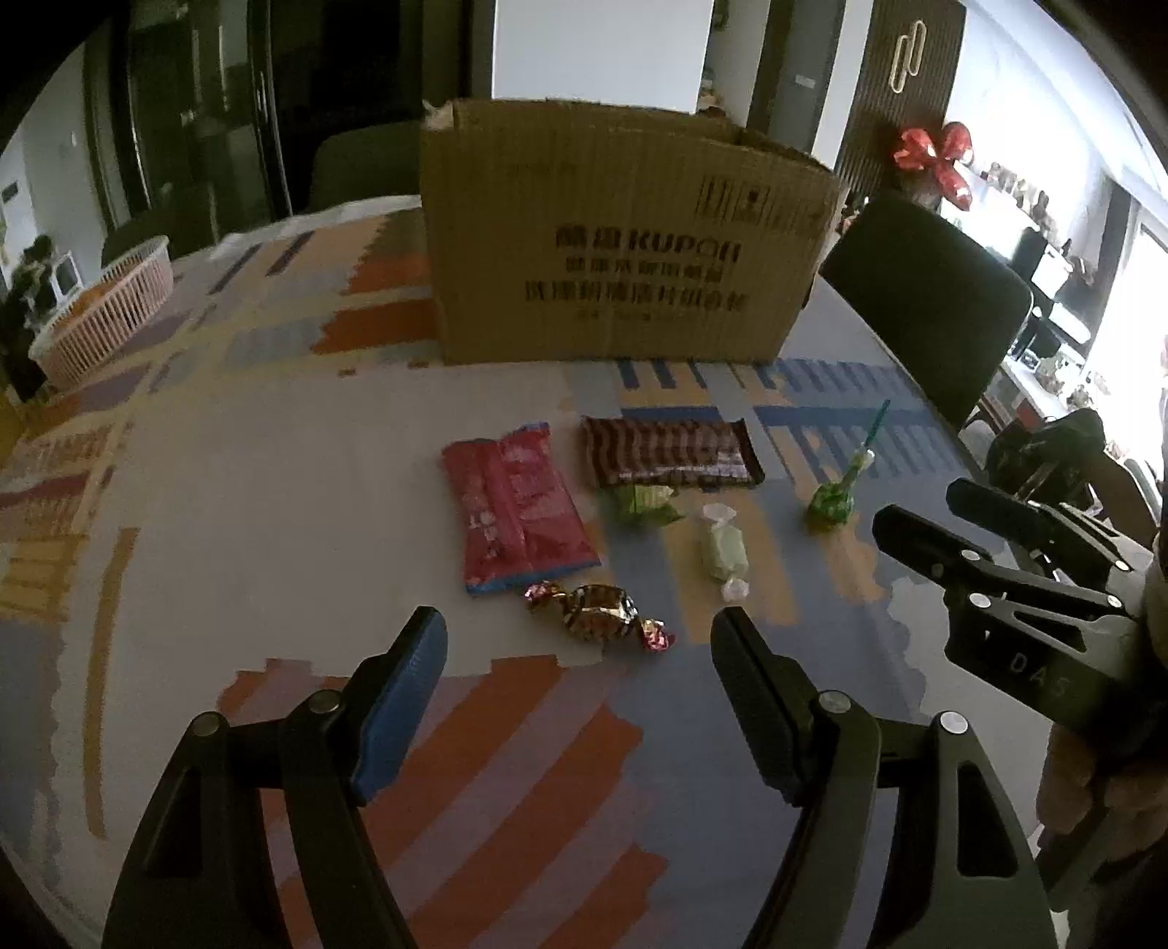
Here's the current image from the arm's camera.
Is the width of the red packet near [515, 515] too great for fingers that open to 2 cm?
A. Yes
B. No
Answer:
A.
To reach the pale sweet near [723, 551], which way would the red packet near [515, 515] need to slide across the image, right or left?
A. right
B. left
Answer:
A.
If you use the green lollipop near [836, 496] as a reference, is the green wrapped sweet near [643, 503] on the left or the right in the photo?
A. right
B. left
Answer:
B.
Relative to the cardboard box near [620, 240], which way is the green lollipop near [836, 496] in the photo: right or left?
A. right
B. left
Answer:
A.
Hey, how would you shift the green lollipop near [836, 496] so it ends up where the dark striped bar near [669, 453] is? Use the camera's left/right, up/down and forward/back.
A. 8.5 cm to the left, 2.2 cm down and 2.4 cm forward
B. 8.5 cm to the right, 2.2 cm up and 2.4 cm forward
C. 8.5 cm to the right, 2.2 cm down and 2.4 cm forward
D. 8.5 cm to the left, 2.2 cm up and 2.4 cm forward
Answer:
D.
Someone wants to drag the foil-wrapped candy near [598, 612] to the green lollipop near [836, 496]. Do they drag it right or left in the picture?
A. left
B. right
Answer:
B.
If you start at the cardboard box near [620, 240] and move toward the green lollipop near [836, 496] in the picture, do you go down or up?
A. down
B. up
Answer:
A.
